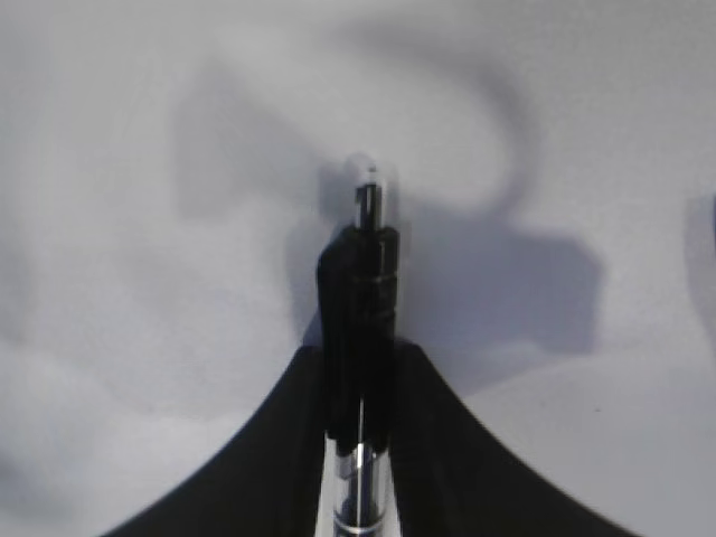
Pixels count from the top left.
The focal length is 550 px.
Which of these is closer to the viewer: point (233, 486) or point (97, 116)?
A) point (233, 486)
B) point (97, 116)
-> A
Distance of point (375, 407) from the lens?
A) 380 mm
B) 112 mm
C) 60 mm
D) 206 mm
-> B
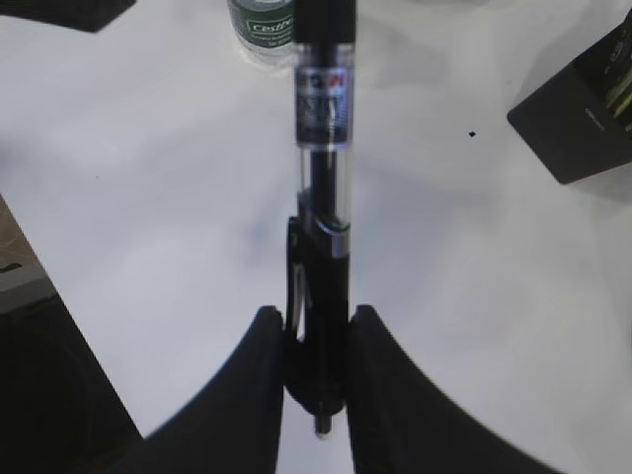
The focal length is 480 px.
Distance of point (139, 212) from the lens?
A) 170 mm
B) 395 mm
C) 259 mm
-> B
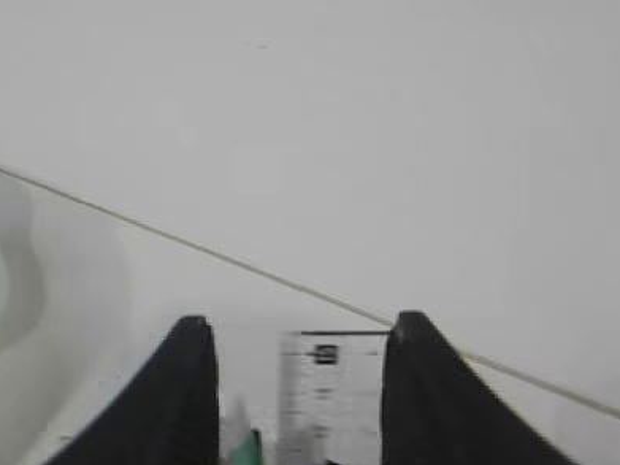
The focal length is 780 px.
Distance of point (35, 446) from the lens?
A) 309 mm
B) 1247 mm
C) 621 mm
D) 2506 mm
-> A
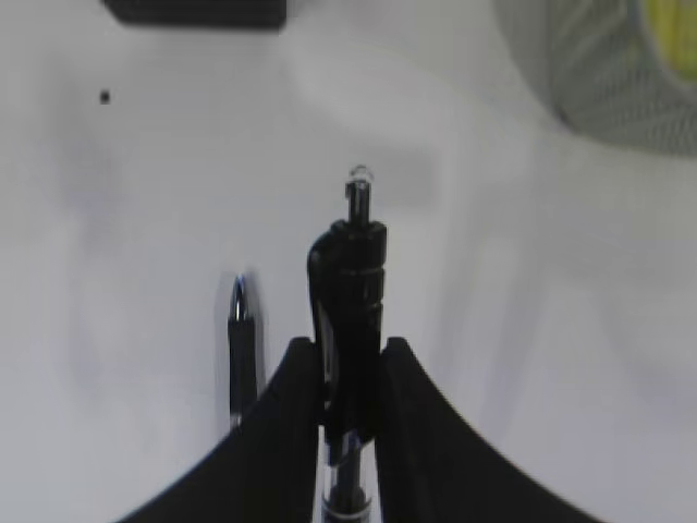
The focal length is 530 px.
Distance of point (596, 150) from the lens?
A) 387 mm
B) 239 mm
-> B
